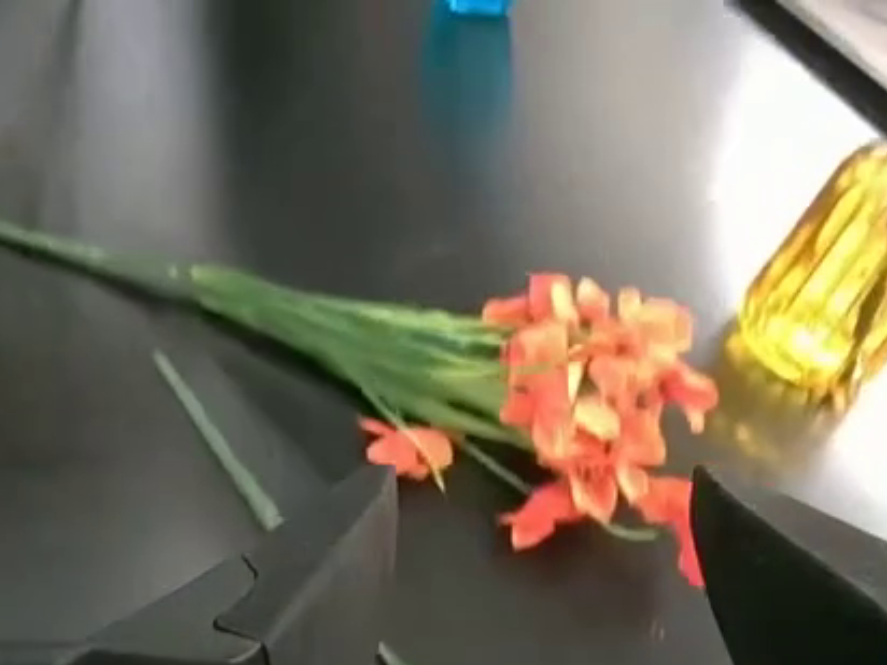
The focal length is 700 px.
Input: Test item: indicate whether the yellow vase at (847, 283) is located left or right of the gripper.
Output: right
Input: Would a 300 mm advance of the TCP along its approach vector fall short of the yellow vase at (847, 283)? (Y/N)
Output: N
